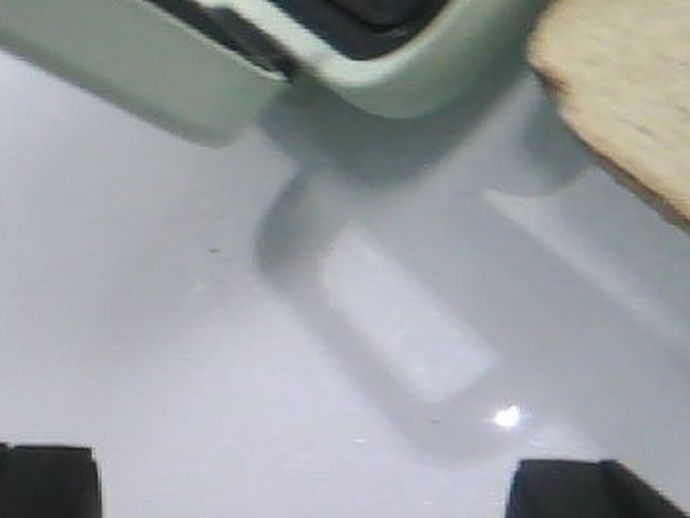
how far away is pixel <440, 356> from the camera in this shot 32.5 centimeters
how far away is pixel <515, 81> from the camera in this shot 35.9 centimeters
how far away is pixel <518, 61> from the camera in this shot 36.1 centimeters
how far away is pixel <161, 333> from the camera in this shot 41.8 centimeters
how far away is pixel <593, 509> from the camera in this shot 10.1 centimeters
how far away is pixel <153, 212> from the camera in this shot 46.1 centimeters
